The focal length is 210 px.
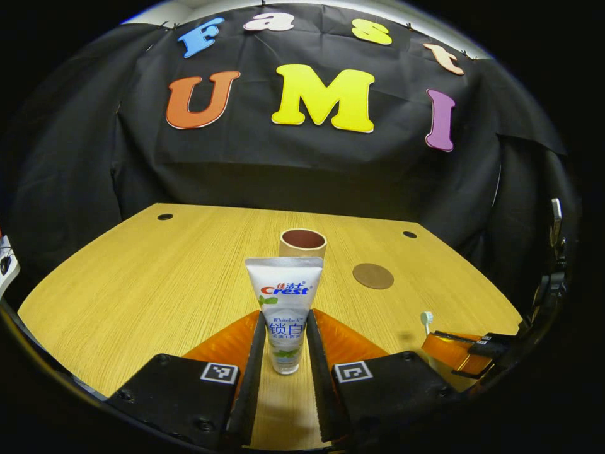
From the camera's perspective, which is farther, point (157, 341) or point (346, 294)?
point (346, 294)

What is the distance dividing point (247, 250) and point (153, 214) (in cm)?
39.3

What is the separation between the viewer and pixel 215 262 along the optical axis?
365mm

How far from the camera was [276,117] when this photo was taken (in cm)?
56.8

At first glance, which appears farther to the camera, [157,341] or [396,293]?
[396,293]

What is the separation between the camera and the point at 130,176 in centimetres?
56.1

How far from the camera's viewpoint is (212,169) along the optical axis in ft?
1.993

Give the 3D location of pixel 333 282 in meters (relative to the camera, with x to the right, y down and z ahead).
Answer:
(0.058, 0.115, 0.357)

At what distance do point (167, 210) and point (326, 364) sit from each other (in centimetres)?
69.6

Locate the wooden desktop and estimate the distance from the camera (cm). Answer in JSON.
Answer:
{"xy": [138, 291], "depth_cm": 24.3}

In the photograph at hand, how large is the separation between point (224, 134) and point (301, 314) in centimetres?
66.6

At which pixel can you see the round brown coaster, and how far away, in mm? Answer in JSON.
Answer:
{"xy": [372, 275], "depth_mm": 381}

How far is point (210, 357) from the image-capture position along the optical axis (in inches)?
2.94

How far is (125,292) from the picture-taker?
22.7 cm

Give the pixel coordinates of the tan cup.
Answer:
[302,243]

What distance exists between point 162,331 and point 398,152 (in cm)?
82.0

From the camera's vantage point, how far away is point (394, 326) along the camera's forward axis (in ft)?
0.843

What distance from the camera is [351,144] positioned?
604mm

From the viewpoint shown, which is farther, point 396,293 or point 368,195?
point 368,195

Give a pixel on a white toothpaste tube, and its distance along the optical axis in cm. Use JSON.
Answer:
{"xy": [284, 308], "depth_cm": 12.2}

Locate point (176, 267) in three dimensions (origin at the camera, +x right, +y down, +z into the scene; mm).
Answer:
(-242, 88, 326)
